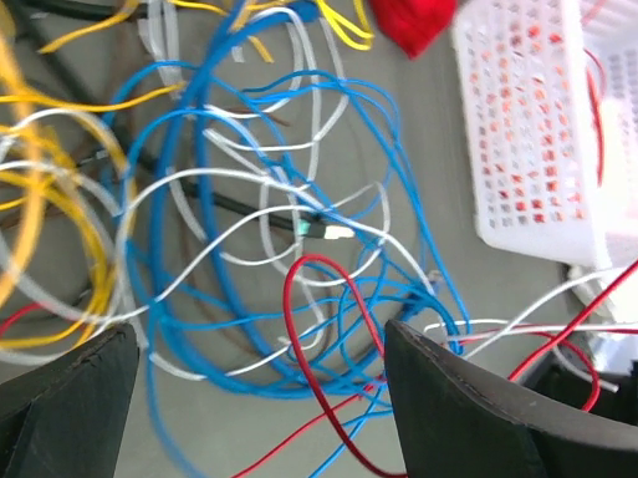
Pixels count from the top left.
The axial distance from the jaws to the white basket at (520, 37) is 10 inches.
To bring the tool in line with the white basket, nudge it right.
